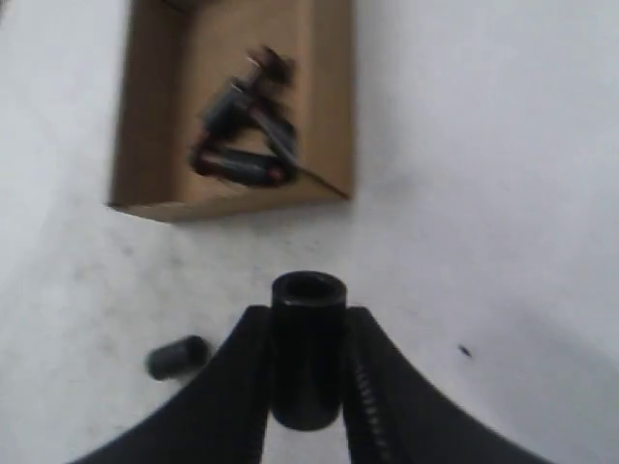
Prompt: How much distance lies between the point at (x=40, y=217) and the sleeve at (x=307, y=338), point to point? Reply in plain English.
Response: ~15.9 inches

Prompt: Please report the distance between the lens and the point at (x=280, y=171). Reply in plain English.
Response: That's 9.6 inches.

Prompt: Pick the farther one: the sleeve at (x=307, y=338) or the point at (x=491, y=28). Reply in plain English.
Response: The point at (x=491, y=28) is more distant.

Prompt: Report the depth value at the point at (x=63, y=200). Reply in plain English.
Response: The depth is 15.9 inches.

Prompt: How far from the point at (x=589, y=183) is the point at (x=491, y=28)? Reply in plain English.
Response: Roughly 3.1 inches.

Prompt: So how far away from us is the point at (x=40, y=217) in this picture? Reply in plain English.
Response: 16.7 inches, roughly.

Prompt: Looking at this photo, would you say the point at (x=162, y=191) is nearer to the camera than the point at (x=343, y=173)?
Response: no

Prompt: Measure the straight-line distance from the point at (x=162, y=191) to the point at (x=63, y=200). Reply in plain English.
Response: It's about 5.6 inches.

